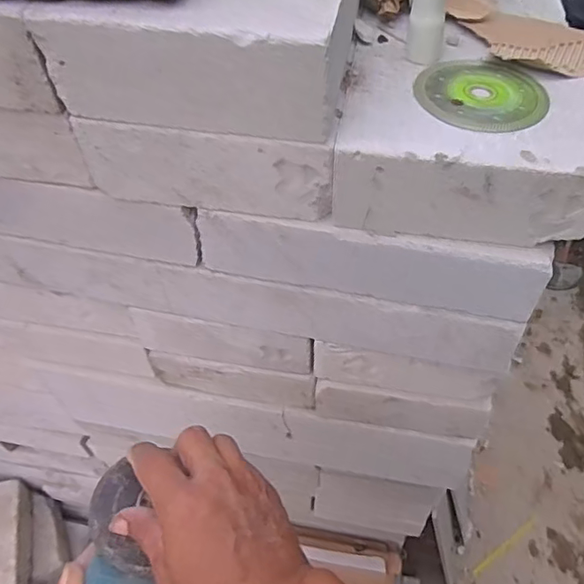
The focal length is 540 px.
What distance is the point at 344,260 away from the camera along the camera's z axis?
1.485ft

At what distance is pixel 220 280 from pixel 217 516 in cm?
23.7

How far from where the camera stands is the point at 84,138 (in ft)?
1.381

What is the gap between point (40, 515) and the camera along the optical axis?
4.059 feet

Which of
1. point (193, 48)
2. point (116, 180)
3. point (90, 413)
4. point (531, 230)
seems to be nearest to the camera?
point (193, 48)

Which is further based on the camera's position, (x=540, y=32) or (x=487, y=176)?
(x=540, y=32)

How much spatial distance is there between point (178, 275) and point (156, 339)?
134 millimetres

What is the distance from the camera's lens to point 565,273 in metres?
1.917

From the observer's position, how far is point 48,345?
69.8 centimetres

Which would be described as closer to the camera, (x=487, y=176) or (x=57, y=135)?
(x=487, y=176)

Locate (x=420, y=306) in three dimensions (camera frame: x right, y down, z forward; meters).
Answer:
(0.116, 0.013, 0.474)

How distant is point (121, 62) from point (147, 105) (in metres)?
0.034

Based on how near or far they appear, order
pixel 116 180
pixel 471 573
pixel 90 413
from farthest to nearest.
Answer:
1. pixel 471 573
2. pixel 90 413
3. pixel 116 180

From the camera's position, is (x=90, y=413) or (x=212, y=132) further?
(x=90, y=413)

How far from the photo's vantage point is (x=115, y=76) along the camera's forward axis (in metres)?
0.376

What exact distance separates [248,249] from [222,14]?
0.189m

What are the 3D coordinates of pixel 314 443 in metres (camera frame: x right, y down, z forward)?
(0.032, 0.203, 0.713)

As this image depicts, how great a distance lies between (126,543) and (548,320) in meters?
1.788

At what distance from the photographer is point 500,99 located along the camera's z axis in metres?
0.412

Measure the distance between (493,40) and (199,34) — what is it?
272mm

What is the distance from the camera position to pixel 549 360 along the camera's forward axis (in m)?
1.728

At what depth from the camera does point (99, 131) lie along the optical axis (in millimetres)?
412

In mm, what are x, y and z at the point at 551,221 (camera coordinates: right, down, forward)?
(196, -53, 391)
